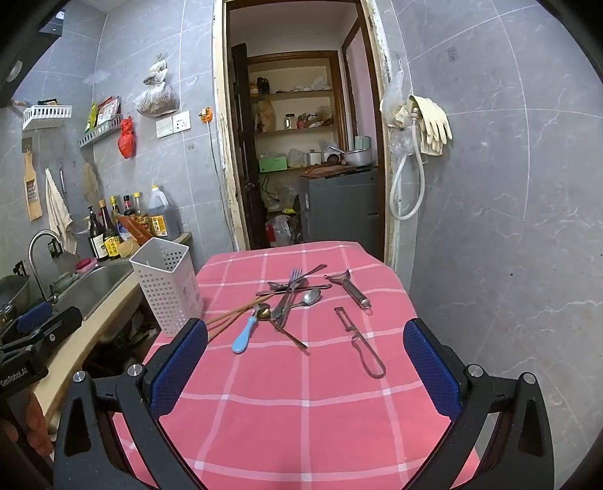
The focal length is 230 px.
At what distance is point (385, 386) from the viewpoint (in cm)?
24.5

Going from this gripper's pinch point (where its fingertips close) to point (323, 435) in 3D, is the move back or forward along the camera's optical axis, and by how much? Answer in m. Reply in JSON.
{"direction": "forward", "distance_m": 0.065}

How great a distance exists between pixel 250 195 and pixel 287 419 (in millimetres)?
1621

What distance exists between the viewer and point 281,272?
553 mm

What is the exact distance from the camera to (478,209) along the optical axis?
0.565 metres

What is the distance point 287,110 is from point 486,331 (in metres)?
2.280

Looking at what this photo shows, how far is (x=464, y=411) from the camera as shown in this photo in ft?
0.144

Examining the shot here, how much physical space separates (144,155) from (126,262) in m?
0.485

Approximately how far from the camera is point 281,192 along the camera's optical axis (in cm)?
212.7

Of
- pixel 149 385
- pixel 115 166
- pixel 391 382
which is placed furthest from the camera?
pixel 115 166

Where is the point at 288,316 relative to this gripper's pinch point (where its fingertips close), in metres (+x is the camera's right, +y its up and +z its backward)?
(-0.027, -0.078, -0.279)

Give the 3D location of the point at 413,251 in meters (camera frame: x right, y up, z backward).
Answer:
(0.553, 0.010, -1.065)

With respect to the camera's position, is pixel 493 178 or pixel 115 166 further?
pixel 115 166

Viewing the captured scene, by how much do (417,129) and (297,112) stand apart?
162.3 cm

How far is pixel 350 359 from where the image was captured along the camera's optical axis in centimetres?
29.7

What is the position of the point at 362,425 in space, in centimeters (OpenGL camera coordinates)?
(6.7, -19.2, -20.0)

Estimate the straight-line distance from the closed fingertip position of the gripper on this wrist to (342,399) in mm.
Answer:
184

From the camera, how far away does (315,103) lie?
1.931m

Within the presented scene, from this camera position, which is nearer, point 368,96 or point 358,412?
point 358,412

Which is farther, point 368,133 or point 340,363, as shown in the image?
point 368,133

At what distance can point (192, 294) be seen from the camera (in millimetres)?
388

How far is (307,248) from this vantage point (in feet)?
2.056

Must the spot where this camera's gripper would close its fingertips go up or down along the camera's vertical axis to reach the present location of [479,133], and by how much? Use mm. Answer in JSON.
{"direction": "up", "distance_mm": 395}

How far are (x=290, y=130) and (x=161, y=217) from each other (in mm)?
1598

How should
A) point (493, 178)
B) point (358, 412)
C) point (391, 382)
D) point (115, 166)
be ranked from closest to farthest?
point (358, 412)
point (391, 382)
point (493, 178)
point (115, 166)

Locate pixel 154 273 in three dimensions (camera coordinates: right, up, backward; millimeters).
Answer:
(-233, -31, -311)

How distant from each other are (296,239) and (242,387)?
177.7 cm
